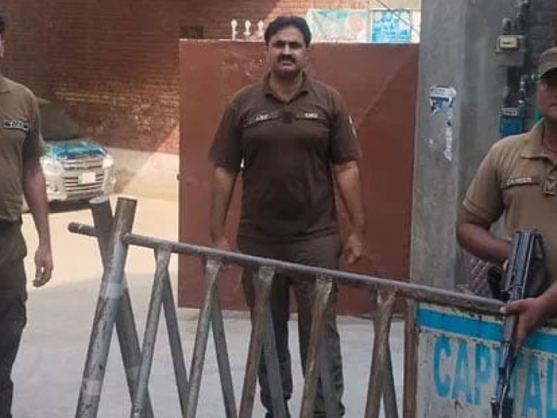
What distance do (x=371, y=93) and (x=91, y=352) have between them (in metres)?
4.32

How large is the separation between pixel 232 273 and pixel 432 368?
16.5ft

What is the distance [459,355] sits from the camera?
12.3ft

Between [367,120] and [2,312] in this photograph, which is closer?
[2,312]

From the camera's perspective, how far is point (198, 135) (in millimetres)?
8942

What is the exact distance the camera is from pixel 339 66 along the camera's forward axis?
28.3 feet

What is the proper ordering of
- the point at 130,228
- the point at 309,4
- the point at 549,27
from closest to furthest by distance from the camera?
the point at 130,228
the point at 549,27
the point at 309,4

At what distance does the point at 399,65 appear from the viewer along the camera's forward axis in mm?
8537

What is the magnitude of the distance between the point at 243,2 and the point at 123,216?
13.2 m

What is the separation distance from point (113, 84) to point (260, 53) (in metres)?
11.0

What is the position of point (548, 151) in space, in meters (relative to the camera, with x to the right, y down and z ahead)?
(0.88, -0.19, 3.98)

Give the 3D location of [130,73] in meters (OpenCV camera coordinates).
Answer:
(-2.32, -2.12, 19.15)

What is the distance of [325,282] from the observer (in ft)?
13.7

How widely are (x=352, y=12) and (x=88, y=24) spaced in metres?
5.56

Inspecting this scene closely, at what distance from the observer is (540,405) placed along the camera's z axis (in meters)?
3.55

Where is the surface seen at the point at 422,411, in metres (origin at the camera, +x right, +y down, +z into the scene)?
(0.46, 0.65, 3.90)

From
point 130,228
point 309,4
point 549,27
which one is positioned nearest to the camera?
point 130,228

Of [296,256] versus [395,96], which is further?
[395,96]

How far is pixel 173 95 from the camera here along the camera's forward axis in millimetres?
18557

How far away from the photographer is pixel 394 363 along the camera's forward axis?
25.0 ft

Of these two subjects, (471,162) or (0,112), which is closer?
(0,112)

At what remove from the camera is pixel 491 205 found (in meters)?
4.17

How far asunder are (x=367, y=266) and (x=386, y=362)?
470 centimetres
